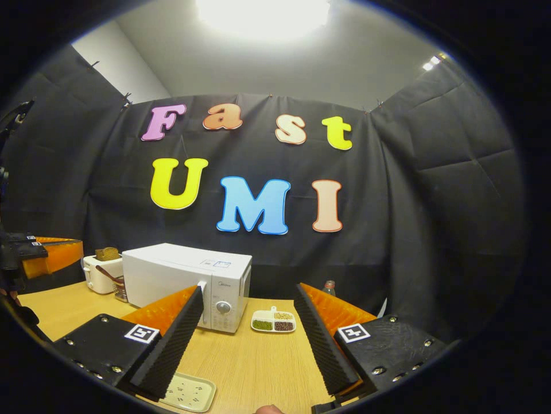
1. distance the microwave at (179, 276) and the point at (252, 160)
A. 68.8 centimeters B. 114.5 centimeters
A
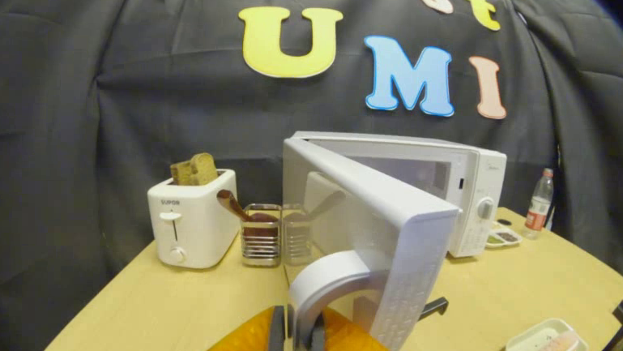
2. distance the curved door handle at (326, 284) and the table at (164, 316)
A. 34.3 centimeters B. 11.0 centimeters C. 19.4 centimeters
A
